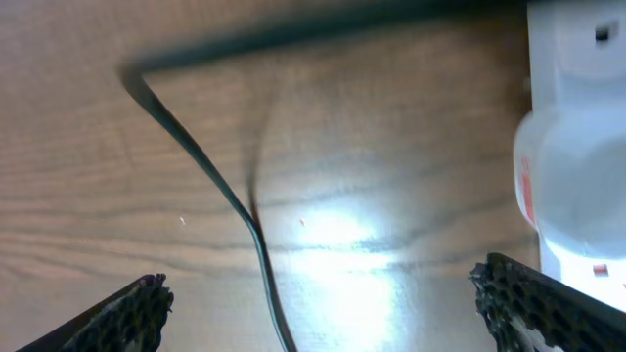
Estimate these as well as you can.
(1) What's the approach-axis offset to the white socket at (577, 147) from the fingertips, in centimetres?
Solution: approx. 1.3 cm
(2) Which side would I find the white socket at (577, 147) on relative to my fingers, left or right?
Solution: right
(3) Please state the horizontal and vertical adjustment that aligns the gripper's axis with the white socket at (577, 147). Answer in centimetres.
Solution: right by 7.6 cm, up by 4.1 cm
